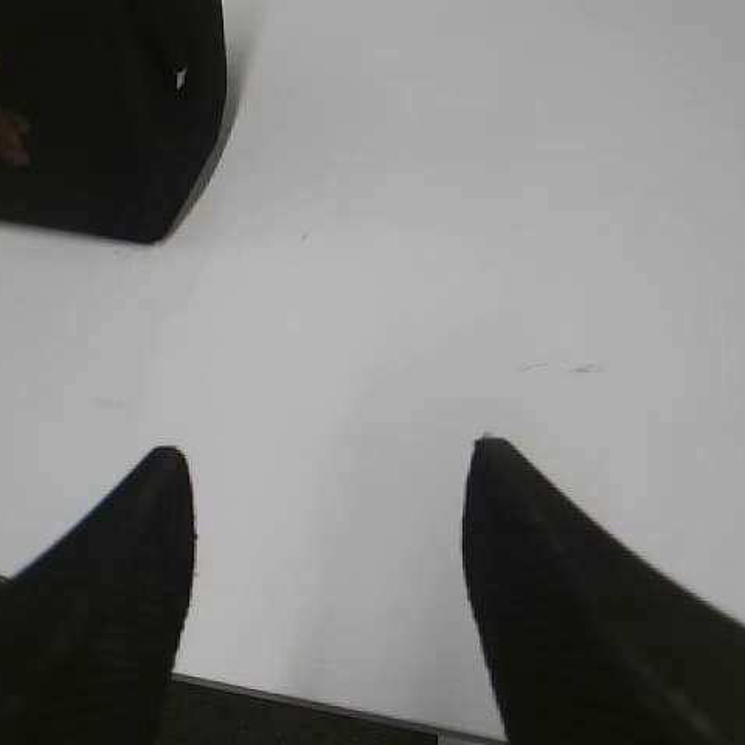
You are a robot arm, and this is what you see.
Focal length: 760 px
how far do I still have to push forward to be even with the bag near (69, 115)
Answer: roughly 0.326 m
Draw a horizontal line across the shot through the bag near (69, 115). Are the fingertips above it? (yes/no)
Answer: no
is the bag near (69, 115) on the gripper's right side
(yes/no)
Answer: no
